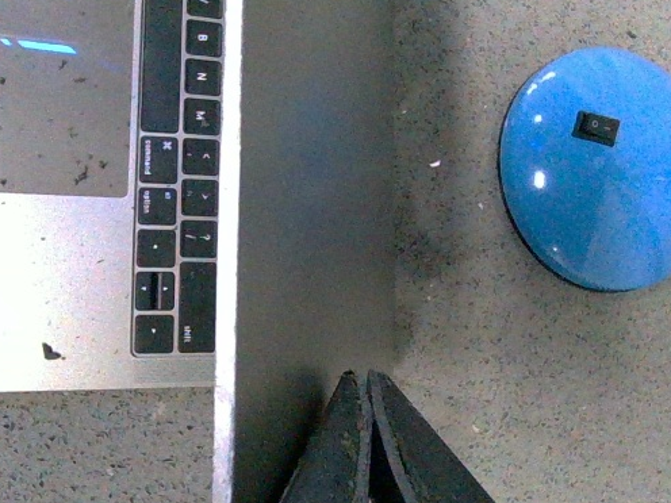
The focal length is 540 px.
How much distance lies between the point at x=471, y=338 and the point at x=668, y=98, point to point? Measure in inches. 7.0 in.
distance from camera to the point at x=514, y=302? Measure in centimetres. 29.5 cm.
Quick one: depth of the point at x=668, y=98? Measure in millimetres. 313 mm.
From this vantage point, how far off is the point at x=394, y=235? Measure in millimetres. 272 mm.
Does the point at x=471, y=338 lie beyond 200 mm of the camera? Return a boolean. True
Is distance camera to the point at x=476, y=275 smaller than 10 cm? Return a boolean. False
